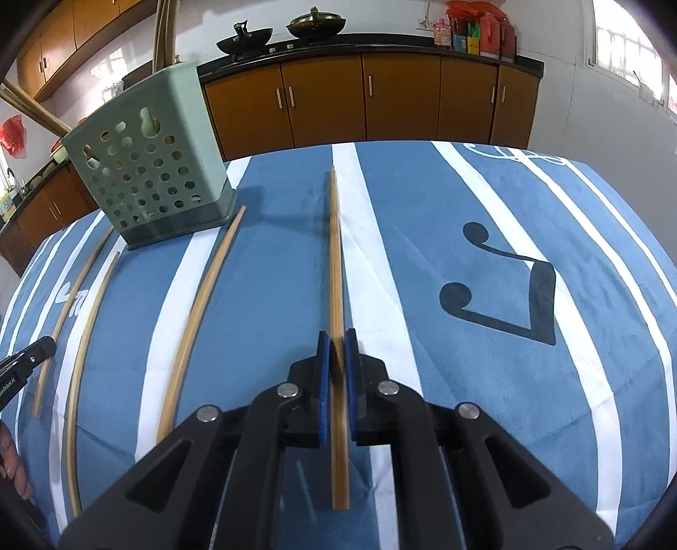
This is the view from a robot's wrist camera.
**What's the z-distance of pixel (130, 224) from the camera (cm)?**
It's roughly 18.6 centimeters from the lens.

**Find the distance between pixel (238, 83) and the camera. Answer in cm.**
Roughly 89.9 centimeters from the viewpoint.

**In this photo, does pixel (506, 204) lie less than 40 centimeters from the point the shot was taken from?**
yes

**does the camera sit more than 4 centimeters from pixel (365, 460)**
yes

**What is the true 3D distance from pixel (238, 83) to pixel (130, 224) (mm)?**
Roughly 1137 millimeters in a straight line.

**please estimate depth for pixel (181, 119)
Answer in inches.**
Looks like 5.1 inches.

